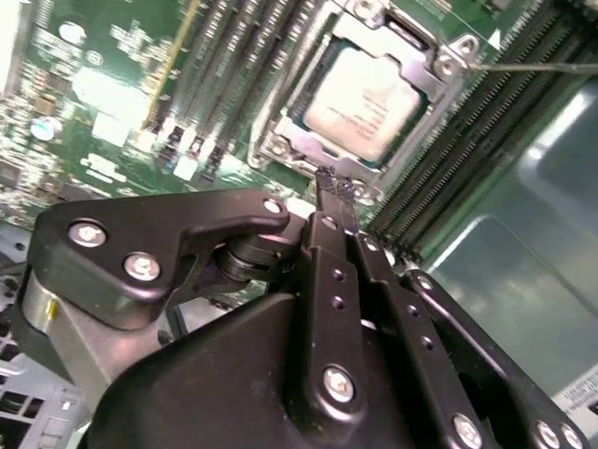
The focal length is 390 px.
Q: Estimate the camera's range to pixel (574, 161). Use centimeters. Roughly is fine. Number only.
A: 18
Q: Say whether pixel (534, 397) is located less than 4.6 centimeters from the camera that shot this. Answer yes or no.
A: no
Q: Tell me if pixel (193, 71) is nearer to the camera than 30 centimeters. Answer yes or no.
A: yes
